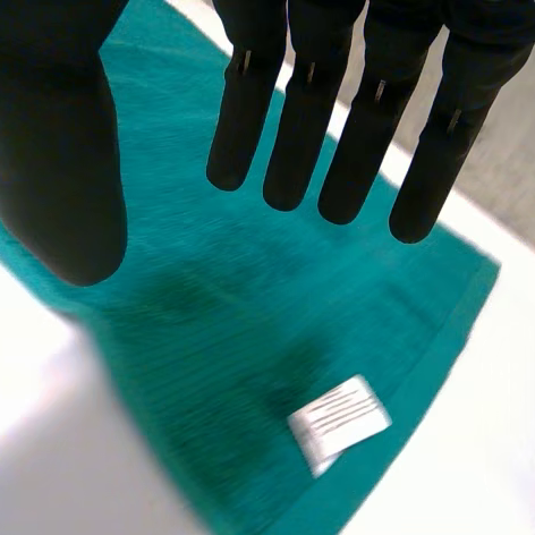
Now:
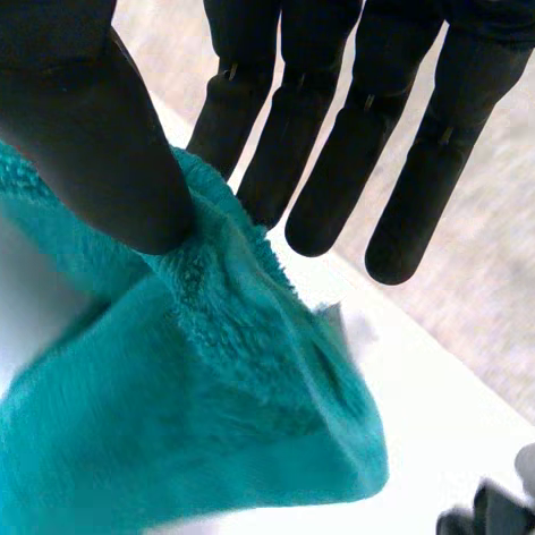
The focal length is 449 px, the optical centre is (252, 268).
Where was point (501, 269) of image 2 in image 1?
out of view
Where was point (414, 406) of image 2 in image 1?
[506, 283]
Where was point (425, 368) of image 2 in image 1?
[506, 251]
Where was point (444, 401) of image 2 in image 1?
[534, 283]
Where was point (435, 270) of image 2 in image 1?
[512, 142]
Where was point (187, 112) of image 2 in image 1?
out of view
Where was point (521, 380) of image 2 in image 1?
out of view
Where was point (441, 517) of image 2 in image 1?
out of view
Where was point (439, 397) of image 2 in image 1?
[528, 278]
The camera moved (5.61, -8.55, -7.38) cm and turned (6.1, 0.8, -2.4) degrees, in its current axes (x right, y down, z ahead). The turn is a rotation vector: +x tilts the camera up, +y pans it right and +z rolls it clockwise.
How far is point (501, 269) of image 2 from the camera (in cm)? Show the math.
In image 1: out of view, so can't triangulate
Depth: about 58.7 cm
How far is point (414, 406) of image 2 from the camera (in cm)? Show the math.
In image 1: (506, 283)
Lens distortion: small
Corrected for the turn = (506, 283) rotated by (-6.1, -0.8, 2.4) degrees = (499, 341)
Parallax in x = 499 - 414 = 85 px
Pixels from centre = 499 - 252 = 247 px
Depth = (focal length * move right - pixels from centre * move ahead) / parallax = (449 * 5.61 - 247 * (-7.38)) / 85 = (2518.89 - (-1822.86)) / 85 = 4341.75 / 85 = 51.1 cm
